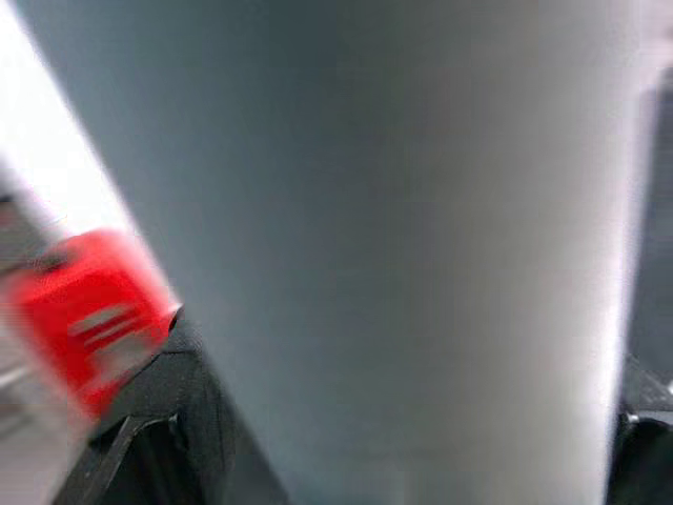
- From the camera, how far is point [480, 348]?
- 46 mm
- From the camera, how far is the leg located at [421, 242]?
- 40 mm
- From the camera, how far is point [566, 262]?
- 43 mm
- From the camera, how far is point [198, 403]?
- 64 mm
